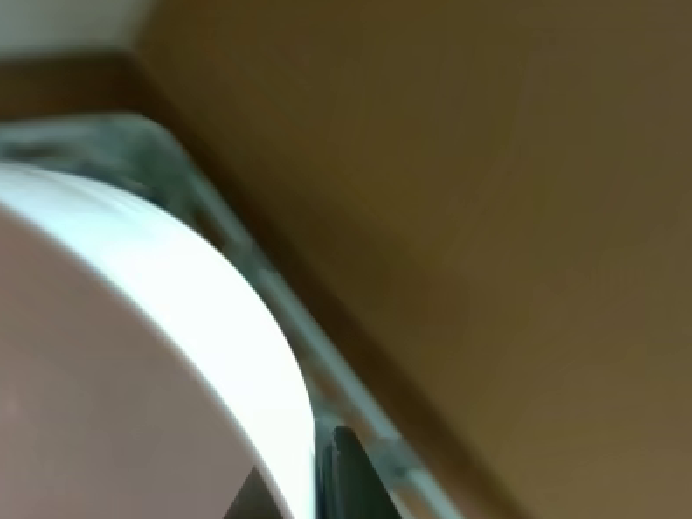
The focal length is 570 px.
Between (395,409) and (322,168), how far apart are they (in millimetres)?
252

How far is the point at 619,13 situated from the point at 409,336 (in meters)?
0.337

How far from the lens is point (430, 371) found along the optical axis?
58.4 cm

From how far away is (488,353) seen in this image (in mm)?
558

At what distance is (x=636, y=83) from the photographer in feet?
1.500

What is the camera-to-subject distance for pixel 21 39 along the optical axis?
0.532 m

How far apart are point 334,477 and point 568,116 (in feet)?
1.554

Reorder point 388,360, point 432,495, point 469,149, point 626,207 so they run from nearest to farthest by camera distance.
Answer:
point 432,495 → point 626,207 → point 469,149 → point 388,360

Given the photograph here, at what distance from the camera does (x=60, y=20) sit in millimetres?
549

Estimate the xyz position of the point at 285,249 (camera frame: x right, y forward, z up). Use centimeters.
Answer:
(-6.2, 57.5, 1.1)

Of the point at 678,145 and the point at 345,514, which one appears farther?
the point at 678,145

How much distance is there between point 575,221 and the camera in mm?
500

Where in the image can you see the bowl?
(13, 336)

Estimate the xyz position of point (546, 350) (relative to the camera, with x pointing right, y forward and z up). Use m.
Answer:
(0.182, 0.534, -0.083)

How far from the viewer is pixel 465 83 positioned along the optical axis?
20.17 inches

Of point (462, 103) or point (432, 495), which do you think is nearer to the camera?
point (432, 495)

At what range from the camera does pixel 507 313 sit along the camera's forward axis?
541mm

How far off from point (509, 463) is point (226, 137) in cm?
45.5
